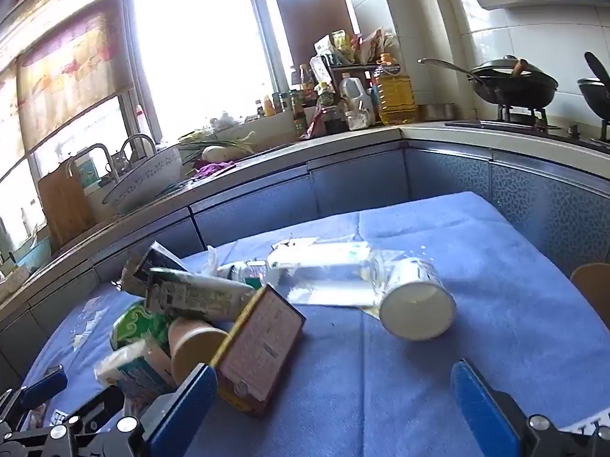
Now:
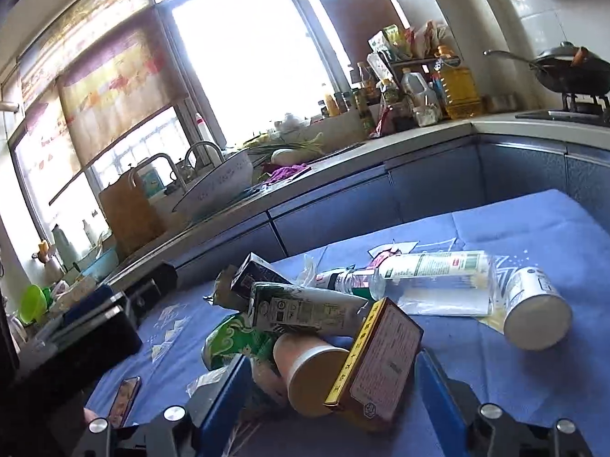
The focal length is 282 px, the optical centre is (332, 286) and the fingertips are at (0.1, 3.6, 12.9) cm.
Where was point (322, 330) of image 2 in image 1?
[208, 314]
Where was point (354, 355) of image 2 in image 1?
[230, 336]
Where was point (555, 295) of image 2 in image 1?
[433, 283]
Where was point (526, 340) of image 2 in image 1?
[405, 329]
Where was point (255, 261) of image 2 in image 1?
[156, 248]
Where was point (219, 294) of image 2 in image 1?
[125, 280]
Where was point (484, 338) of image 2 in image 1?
[366, 327]
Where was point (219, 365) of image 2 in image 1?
[121, 347]
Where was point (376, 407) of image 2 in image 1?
[248, 386]
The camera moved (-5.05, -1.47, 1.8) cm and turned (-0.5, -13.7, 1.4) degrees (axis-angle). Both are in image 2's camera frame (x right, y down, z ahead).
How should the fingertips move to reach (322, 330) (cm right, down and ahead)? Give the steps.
Same point in image 1: (208, 314)
Lens distortion: too large to triangulate
Depth ≈ 28.8 cm
Right of the camera = (x − centre x) × depth ÷ focal length = (322 − 332) × 28.8 ÷ 282 = -1.0 cm
Down from the camera = (y − centre y) × depth ÷ focal length = (330 − 286) × 28.8 ÷ 282 = 4.5 cm
Offset = (right, down, depth) − fingertips = (-1.0, 4.5, 28.8) − (0.1, 3.6, 12.9) = (-1.1, 0.9, 15.9) cm
Between the fingers? no
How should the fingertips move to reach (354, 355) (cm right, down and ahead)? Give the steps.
Same point in image 1: (230, 336)
Lens distortion: too large to triangulate
Depth ≈ 23.9 cm
Right of the camera ≈ 1.9 cm
Down from the camera ≈ 6.0 cm
Offset = (right, down, depth) − fingertips = (1.9, 6.0, 23.9) − (0.1, 3.6, 12.9) = (1.8, 2.4, 11.0) cm
Between the fingers? no
